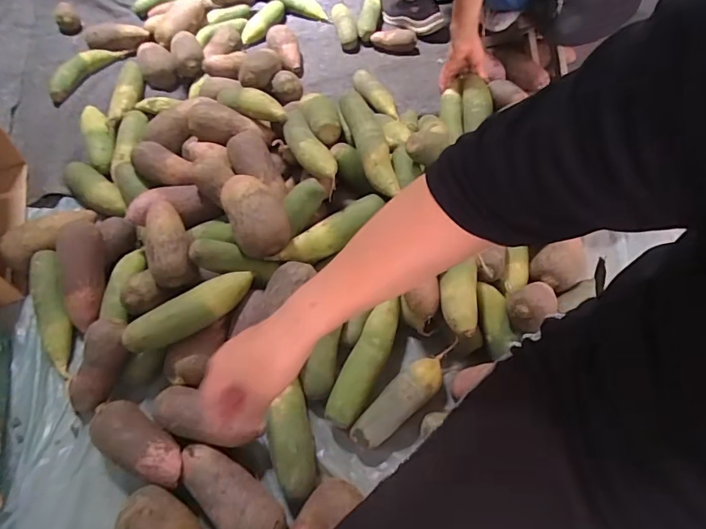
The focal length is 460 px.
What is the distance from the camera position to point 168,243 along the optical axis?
704mm

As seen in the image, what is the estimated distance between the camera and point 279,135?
2.999ft

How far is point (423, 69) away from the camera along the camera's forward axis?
122.2 centimetres

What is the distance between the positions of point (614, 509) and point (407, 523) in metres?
0.14

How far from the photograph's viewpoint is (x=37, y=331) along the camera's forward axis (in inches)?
29.06

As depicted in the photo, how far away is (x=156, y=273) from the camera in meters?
0.70

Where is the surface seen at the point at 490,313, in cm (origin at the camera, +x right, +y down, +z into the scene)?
(21.8, 7.7, 72.4)

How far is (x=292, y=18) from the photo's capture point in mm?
1346

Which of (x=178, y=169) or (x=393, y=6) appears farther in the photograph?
(x=393, y=6)

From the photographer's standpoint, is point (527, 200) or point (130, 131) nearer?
point (527, 200)

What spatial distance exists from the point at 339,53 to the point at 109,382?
38.50 inches

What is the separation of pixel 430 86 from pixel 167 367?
923 mm

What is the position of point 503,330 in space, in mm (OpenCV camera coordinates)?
(232, 102, 709)

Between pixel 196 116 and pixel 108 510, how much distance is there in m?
0.67

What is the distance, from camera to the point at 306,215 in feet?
2.69

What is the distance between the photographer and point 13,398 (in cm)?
72.4

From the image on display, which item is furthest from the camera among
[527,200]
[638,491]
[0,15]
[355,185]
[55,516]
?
[0,15]

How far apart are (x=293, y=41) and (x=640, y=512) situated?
1210 mm

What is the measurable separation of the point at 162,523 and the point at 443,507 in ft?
1.29

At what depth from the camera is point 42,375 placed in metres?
0.72

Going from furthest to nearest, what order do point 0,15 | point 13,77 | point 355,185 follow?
1. point 0,15
2. point 13,77
3. point 355,185

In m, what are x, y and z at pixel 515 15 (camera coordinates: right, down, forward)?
(0.350, -0.538, 0.988)

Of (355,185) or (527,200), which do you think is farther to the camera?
(355,185)
